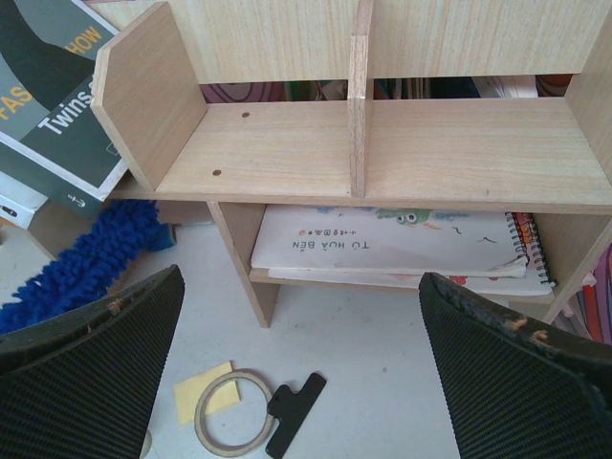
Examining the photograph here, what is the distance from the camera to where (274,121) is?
39.0 cm

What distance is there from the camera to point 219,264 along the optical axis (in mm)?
598

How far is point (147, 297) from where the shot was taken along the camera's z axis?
11.6 cm

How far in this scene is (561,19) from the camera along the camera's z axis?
300 mm

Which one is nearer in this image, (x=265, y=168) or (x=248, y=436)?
(x=265, y=168)

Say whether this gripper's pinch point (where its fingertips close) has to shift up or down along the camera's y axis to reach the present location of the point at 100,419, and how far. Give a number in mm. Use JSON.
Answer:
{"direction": "down", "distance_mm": 27}

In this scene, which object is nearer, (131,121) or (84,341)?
(84,341)

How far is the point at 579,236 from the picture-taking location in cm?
30.9

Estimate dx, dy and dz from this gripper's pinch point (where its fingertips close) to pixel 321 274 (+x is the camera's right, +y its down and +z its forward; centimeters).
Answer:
(1.9, 2.7, 25.4)

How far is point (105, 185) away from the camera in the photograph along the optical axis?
30.4 centimetres

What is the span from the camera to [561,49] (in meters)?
0.316

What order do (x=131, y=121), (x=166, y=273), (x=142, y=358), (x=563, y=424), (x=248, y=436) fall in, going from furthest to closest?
(x=248, y=436) > (x=131, y=121) > (x=166, y=273) > (x=142, y=358) > (x=563, y=424)

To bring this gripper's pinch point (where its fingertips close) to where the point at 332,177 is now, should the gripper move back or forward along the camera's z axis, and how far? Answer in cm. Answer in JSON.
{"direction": "forward", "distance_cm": 17.4}

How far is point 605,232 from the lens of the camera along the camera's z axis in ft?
0.912

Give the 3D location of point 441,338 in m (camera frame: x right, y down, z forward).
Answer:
(0.046, 0.036, 0.128)

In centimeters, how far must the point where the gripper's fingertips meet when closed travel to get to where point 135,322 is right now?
6.3

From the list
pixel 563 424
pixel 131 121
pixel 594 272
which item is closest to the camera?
pixel 563 424

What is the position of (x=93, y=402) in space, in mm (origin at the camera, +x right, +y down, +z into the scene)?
(-49, 39, 87)

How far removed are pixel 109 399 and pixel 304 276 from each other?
1.039ft

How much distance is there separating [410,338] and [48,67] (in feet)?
1.547

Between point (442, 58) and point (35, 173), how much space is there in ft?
1.150

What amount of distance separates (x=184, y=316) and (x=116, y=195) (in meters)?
0.252

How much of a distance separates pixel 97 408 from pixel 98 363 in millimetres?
11

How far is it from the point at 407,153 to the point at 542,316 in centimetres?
21.6

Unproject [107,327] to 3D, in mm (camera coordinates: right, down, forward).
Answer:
(-49, 23, 93)

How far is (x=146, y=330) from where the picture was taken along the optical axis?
11.6 centimetres

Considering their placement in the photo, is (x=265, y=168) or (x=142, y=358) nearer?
(x=142, y=358)
